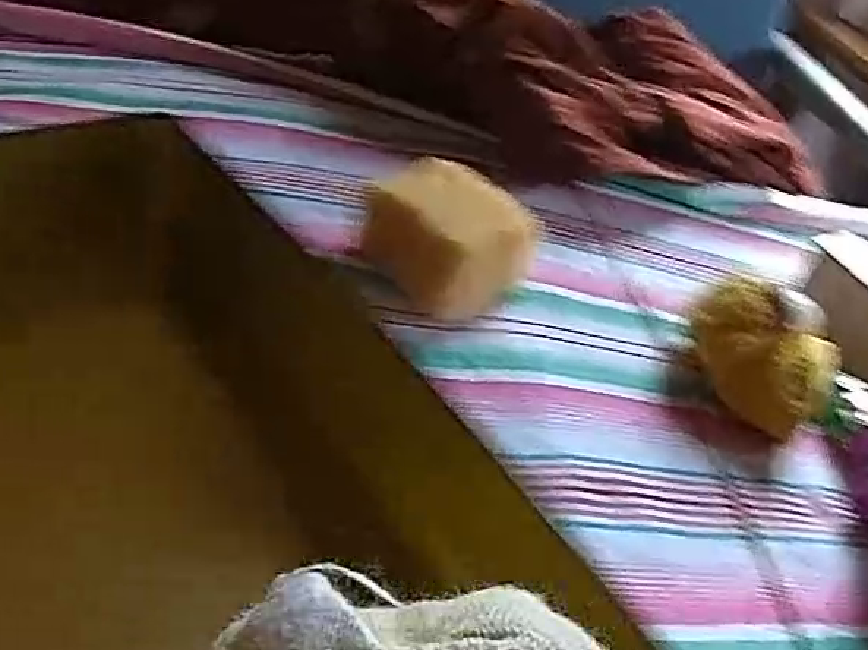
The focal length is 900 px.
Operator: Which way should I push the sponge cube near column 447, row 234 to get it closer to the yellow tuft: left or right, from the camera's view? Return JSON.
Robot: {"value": "right"}
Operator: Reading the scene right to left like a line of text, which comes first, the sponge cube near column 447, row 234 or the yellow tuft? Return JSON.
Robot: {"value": "the yellow tuft"}
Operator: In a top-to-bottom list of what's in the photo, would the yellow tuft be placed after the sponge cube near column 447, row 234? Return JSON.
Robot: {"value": "yes"}
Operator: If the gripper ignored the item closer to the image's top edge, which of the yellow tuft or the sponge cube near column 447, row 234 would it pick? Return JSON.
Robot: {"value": "the yellow tuft"}
